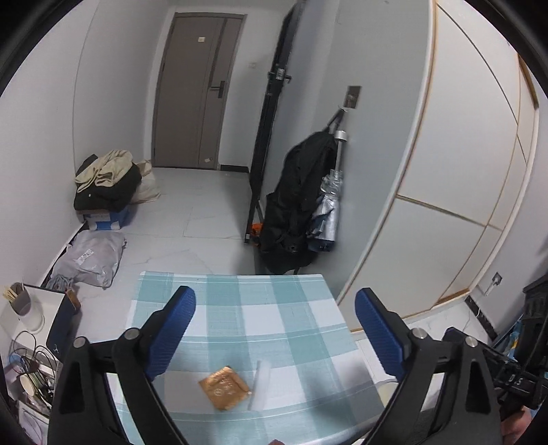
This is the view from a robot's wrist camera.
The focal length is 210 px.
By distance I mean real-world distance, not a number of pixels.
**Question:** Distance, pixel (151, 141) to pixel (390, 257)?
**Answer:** ~256.9 centimetres

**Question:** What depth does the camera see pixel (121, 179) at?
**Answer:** ~93.7 centimetres

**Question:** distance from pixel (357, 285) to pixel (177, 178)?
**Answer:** ~201.1 centimetres

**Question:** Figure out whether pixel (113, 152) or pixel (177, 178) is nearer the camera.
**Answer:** Pixel (113, 152)

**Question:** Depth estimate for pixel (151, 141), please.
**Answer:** ~200.8 centimetres

